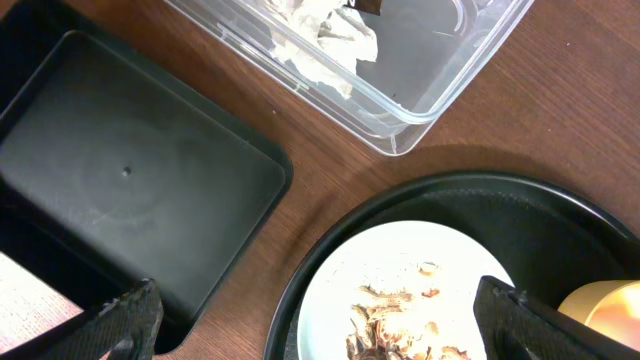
Compute the depth of the spot at (219,96) in camera coordinates. In metres, please. Digits only.
Answer: 0.303
What's the depth to the spot at (446,278) (metres)? Digits only.
Answer: 0.279
How far does the camera sit from the spot at (566,207) (metres)? Digits only.
Answer: 0.285
At what distance from the camera does the spot at (316,139) appear (metres)? Digits only.
Answer: 0.300
Taking 0.4 m as the threshold, is the spot at (118,58) beyond it from the camera? True or false?
Answer: false
